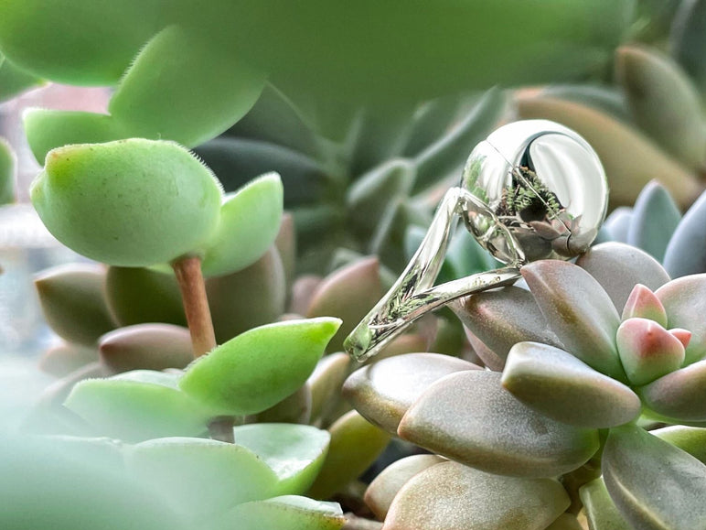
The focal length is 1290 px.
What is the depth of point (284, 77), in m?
0.078
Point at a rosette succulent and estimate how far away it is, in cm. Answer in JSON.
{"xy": [591, 430], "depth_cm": 12.6}
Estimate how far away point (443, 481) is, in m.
0.129
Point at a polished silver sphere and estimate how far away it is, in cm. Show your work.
Location: (534, 193)
Opposite edges: (465, 191), (607, 193)
Size in the image = sqrt((607 - 465)^2 + (193 - 191)^2) = 142 px
Real size: about 1.4 cm
Depth = focal length * real size / size in the image = 1290 * 1.4 / 142 = 12.7 cm
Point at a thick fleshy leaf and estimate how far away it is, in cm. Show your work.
Location: (493, 428)
Opposite edges: (412, 405), (590, 457)
Size in the image = sqrt((590 - 412)^2 + (457 - 405)^2) = 185 px
Real size: about 1.8 cm
Depth = focal length * real size / size in the image = 1290 * 1.8 / 185 = 12.6 cm
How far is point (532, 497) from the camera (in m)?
0.128
